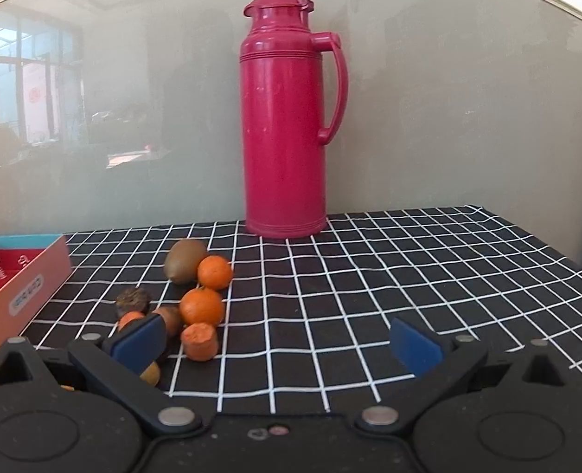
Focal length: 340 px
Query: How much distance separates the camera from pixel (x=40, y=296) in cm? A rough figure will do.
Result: 32 cm
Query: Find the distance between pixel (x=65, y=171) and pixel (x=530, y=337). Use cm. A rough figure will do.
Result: 77 cm
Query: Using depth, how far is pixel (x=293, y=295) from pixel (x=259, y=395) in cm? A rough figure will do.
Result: 15 cm
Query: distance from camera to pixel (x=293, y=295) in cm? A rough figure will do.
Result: 37 cm
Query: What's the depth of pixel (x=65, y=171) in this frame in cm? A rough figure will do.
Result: 56 cm
